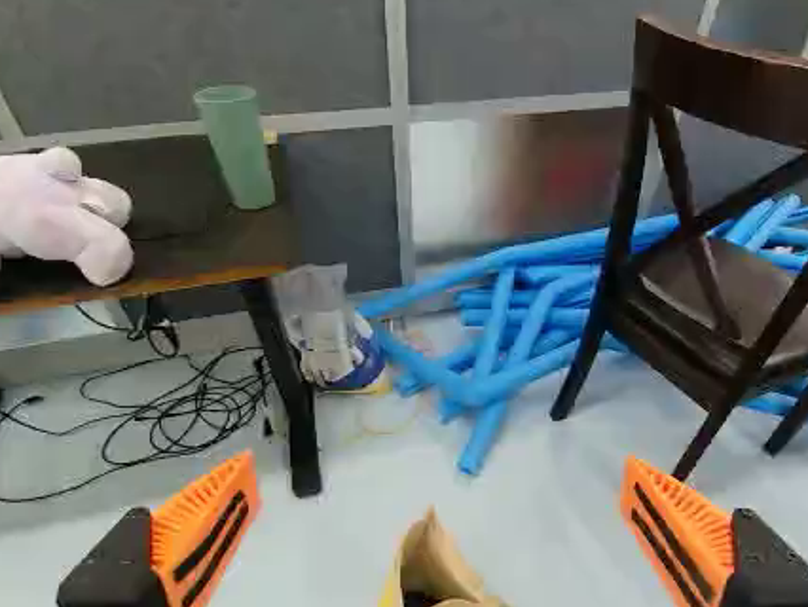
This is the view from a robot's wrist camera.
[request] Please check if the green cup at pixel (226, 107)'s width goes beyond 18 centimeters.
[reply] Nope.
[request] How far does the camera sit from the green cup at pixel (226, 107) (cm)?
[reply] 65.7 centimeters.
